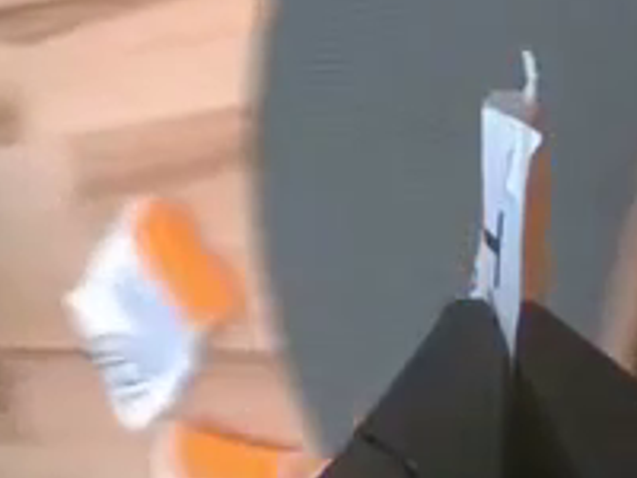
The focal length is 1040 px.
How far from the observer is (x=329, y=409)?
1.236ft

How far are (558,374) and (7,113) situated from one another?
426 mm

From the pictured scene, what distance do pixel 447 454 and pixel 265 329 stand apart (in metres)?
0.323

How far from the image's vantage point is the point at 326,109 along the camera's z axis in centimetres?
36.1

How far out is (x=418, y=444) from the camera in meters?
0.073

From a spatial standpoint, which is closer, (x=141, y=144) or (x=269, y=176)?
(x=269, y=176)

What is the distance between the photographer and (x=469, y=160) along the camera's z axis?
1.073 ft

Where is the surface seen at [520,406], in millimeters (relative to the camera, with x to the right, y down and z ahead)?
(17, 14, 84)

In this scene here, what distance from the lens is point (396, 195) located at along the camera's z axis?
0.347 metres

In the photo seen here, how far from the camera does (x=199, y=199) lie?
406 millimetres

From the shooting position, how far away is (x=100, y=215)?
1.455 ft

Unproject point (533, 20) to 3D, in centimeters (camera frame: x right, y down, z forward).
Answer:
(6.6, -6.6, 30.6)

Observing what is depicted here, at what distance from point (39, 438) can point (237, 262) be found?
0.510 ft

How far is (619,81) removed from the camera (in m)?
0.292

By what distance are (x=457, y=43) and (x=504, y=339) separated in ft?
0.795

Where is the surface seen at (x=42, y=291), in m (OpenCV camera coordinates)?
(-0.122, 0.023, 0.474)

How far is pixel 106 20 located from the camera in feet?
1.401

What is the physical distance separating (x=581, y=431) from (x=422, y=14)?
0.889ft

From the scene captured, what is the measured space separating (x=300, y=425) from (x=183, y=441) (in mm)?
61
